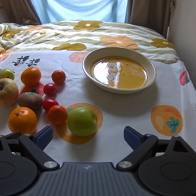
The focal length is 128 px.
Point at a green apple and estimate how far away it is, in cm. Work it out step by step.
Pixel: (82, 120)
Edge pixels: (67, 121), (97, 121)
Apparent size = 97 - 67 = 30 px
True size ≈ 5.1 cm
Distance = focal length * true size / apparent size = 128 * 5.1 / 30 = 21.8 cm
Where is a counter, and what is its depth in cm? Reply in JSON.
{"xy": [119, 146], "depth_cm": 21.5}
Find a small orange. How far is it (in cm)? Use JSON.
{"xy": [57, 114], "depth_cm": 23.2}
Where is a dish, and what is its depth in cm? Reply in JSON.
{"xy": [118, 70], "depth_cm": 34.5}
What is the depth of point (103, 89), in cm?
28.6
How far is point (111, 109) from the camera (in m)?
0.268
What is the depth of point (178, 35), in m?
0.900
